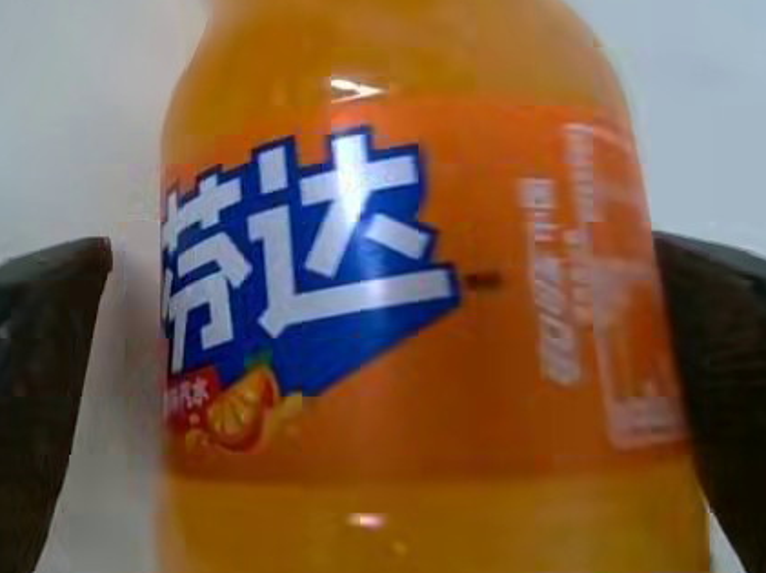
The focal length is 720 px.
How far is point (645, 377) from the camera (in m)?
0.073
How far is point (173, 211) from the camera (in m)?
0.082
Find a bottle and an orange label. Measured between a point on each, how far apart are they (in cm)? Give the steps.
Bottle: pixel (437, 157), depth ≈ 7.0 cm
Orange label: pixel (413, 291), depth ≈ 6.8 cm
Gap across the image ≈ 1.3 cm
Depth gap = 7.0 - 6.8 = 0.2 cm
Distance = √(gap across the image² + depth gap²) = √(1.3² + 0.2²) = 1.3 cm
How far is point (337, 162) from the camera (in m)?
0.070
